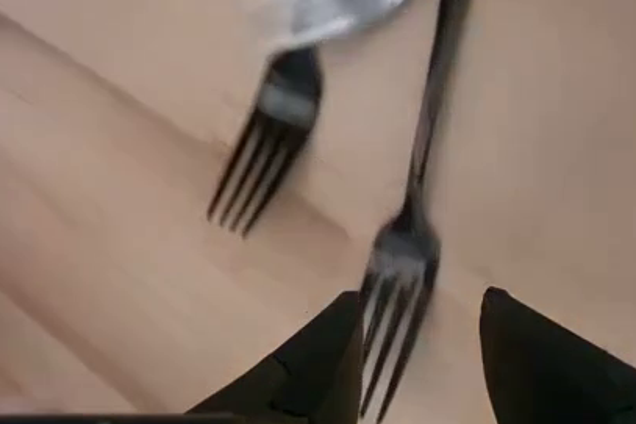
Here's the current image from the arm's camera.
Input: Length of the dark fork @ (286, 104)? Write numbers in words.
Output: Three inches.
